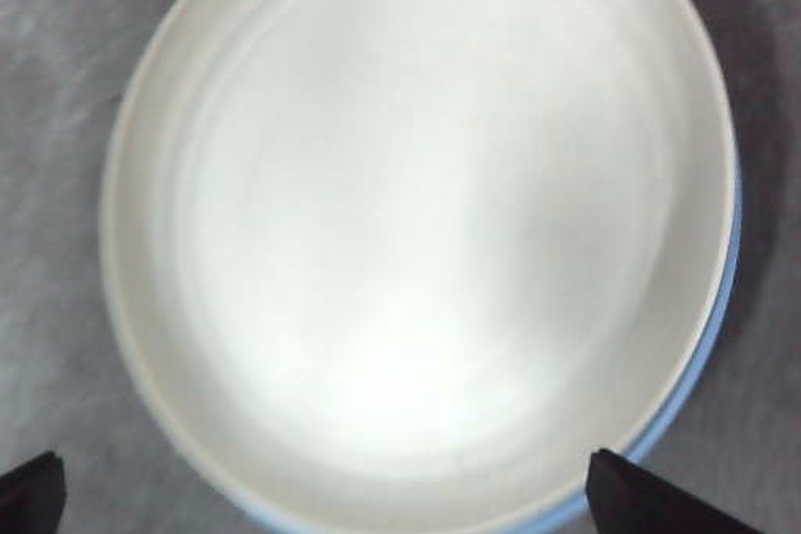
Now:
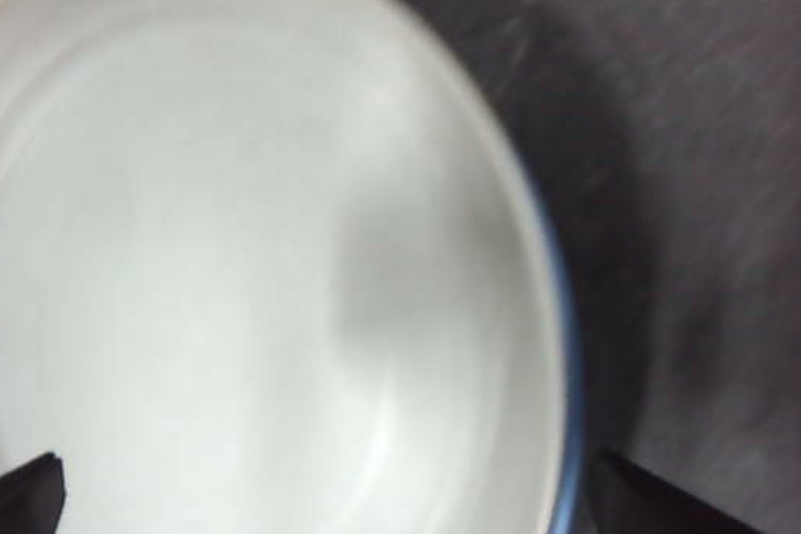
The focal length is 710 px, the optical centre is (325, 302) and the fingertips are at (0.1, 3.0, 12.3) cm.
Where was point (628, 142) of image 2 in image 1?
[774, 54]
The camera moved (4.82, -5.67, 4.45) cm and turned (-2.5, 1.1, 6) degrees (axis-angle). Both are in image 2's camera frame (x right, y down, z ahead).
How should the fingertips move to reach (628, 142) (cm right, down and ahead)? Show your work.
In image 1: (774, 54)
Lens distortion: small
Without the rotation = (774, 54) rotated by (2.5, -1.1, -6) degrees = (733, -24)
Shift in y = -24 - 142 = -166 px
Pixels from centre = -24 - 302 = -326 px
Depth = (focal length * move down - pixels from centre * move ahead) / shift = (710 * (-5.67) - (-326) * 4.45) / (-166) = (-4025.7 - (-1450.7)) / (-166) = -2575 / (-166) = 15.5 cm
Right of the camera = (x - centre x) * depth / focal length = (628 - 325) * 15.5 / 710 = 6.6 cm
Down from the camera = (y - centre y) * depth / focal length = (142 - 302) * 15.5 / 710 = -3.5 cm
Offset = (right, down, depth) - fingertips = (6.6, -3.5, 15.5) - (0.1, 3.0, 12.3) = (6.5, -6.5, 3.2) cm
Between the fingers? no
